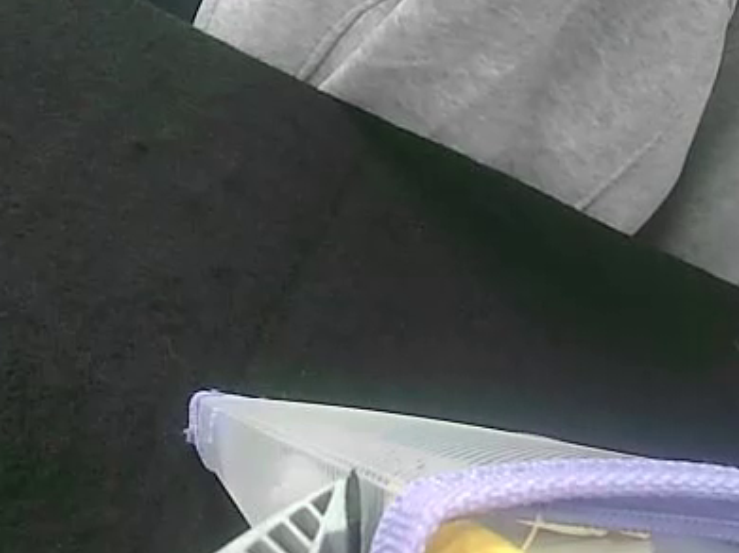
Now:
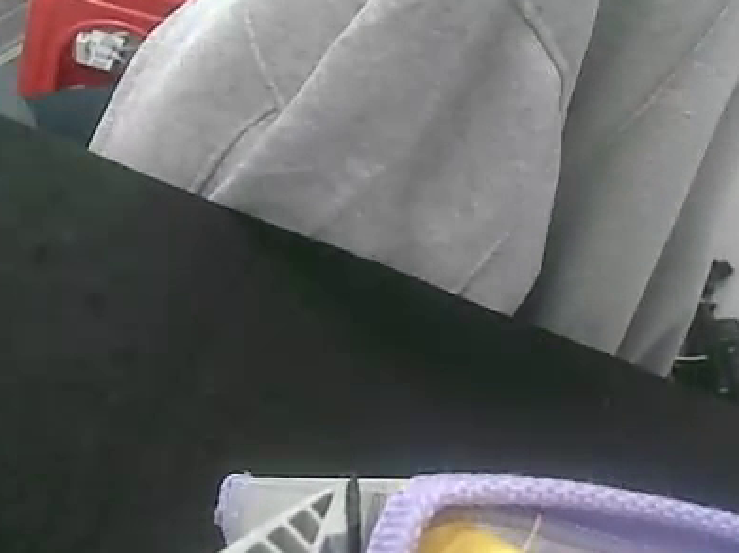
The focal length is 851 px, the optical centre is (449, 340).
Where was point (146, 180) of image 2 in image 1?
[253, 64]
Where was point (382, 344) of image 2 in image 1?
[495, 272]
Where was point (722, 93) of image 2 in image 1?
out of view
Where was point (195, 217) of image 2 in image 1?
[303, 113]
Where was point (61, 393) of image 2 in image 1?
[154, 316]
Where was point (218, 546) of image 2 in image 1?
hidden
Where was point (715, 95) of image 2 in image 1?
out of view
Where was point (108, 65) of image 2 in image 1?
out of view
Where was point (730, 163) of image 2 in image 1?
out of view
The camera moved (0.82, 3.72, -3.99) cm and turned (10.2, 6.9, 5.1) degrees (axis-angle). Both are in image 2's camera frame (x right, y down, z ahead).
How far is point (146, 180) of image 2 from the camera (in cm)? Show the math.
Same point in image 1: (253, 64)
Lens distortion: small
With the camera's turn undone = (253, 64) rotated by (-10.2, -6.9, -5.1) degrees = (134, 240)
Shift in y = 240 - 180 = 60 px
Pixels from centre = 240 - 340 = -100 px
Depth = (focal length * move down - pixels from centre * move ahead) / shift = (851 * 3.72 - (-100) * (-3.99)) / 60 = (3165.72 - 399) / 60 = 2766.72 / 60 = 46.1 cm
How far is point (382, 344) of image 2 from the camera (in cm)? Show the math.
Same point in image 1: (495, 272)
Lens distortion: small
With the camera's turn undone = (495, 272) rotated by (-10.2, -6.9, -5.1) degrees = (393, 425)
Shift in y = 425 - 344 = 81 px
Pixels from centre = 425 - 340 = 85 px
Depth = (focal length * move down - pixels from centre * move ahead) / shift = (851 * 3.72 - 85 * (-3.99)) / 81 = (3165.72 - (-339.15)) / 81 = 3504.87 / 81 = 43.3 cm
